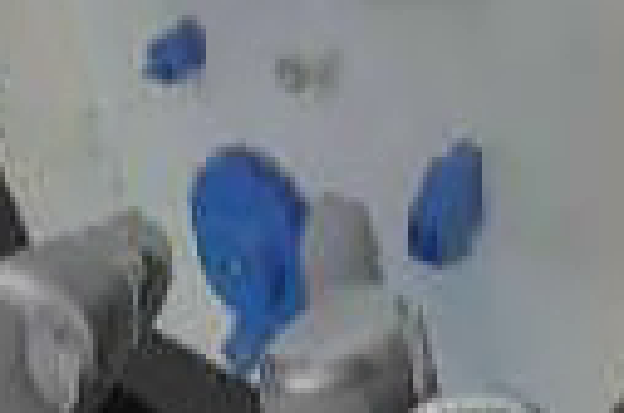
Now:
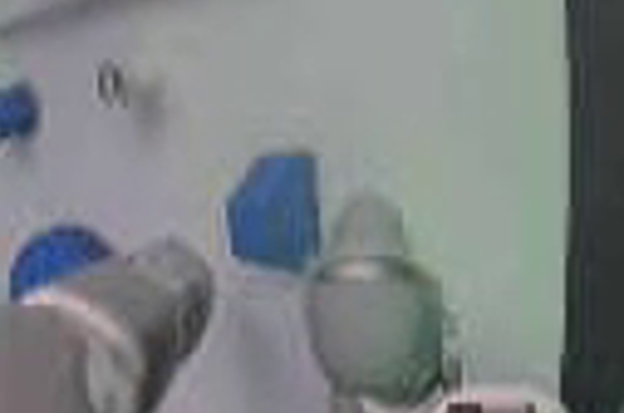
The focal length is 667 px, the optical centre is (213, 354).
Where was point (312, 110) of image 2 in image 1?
[486, 120]
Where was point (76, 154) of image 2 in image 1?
[256, 108]
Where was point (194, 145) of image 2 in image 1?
[371, 118]
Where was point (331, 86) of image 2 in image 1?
[505, 104]
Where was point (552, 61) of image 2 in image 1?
out of view
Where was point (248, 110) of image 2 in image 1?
[424, 103]
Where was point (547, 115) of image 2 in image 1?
out of view
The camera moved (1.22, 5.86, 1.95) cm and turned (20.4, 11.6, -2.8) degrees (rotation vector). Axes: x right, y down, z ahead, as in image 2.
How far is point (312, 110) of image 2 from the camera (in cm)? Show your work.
Match in image 1: (486, 120)
Lens distortion: too large to triangulate
Depth ≈ 14.7 cm
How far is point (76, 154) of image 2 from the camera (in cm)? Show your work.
Match in image 1: (256, 108)
Lens distortion: too large to triangulate
Depth ≈ 19.8 cm
